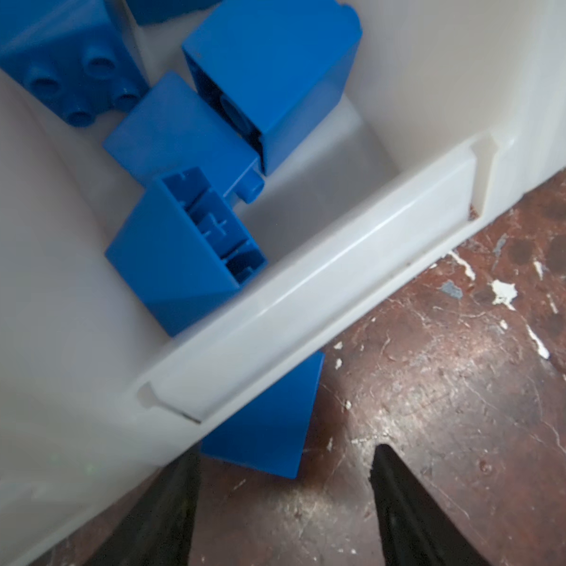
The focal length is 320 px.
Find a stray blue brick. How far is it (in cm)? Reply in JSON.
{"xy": [59, 44], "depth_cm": 8.3}
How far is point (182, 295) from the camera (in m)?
0.087
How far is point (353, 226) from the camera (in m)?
0.075
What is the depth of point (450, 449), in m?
0.118
